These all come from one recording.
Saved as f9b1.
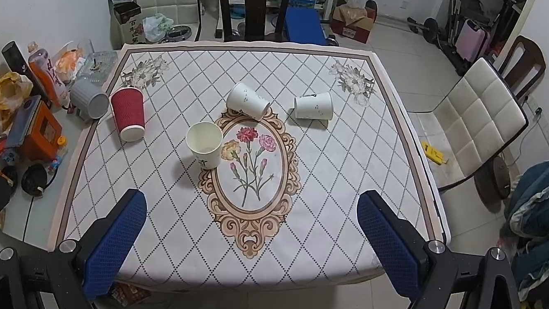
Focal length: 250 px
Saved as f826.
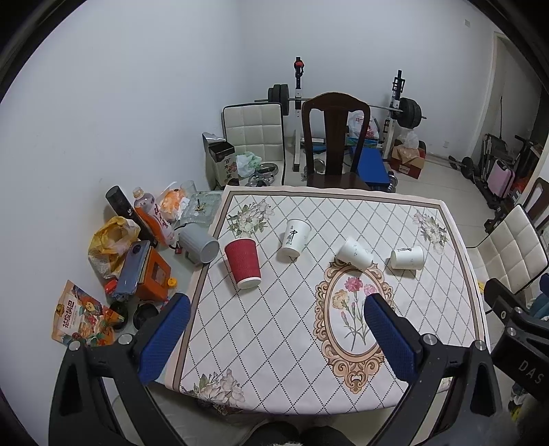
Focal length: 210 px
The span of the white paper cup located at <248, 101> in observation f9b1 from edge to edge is 5.9 cm.
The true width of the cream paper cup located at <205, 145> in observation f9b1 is 6.6 cm.
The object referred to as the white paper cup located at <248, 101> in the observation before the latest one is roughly 9.4 cm long.
